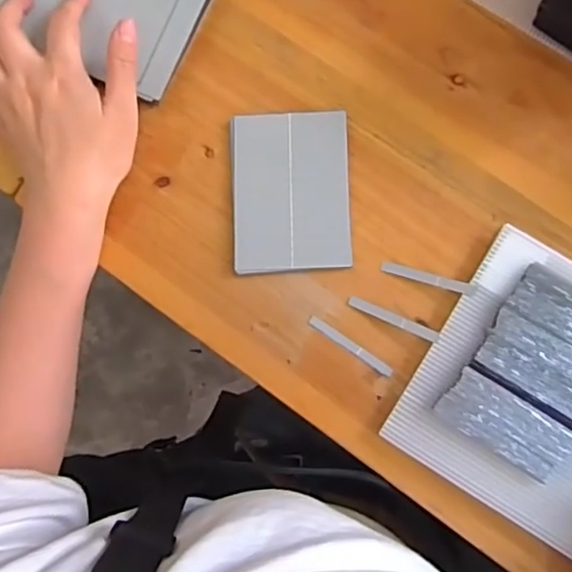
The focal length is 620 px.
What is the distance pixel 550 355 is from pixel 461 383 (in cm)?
5.7

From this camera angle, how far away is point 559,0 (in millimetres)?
373

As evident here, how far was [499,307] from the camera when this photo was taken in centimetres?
39.3

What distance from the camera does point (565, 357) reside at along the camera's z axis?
382 millimetres

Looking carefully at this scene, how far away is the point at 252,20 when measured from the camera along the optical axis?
448 mm

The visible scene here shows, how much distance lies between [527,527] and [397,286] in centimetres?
17.0

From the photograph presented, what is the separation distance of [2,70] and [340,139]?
22.6 centimetres

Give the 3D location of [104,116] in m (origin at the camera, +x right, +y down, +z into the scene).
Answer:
(-0.117, -0.110, 0.407)

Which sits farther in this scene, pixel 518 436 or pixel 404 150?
pixel 404 150

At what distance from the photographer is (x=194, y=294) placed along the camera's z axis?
43.2cm

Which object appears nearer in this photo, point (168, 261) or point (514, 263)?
point (514, 263)

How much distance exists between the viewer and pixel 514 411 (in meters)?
0.383

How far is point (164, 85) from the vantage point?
437mm

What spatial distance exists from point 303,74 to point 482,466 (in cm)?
28.9

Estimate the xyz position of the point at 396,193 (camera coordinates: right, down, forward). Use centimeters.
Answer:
(7.6, -6.3, 42.4)

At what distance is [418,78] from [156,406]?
0.916 meters

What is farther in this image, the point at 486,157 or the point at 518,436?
the point at 486,157

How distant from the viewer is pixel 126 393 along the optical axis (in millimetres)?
1225

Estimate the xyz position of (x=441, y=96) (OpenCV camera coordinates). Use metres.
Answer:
(0.107, -0.131, 0.425)

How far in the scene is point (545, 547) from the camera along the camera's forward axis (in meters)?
0.388

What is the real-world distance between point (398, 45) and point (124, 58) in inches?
7.35
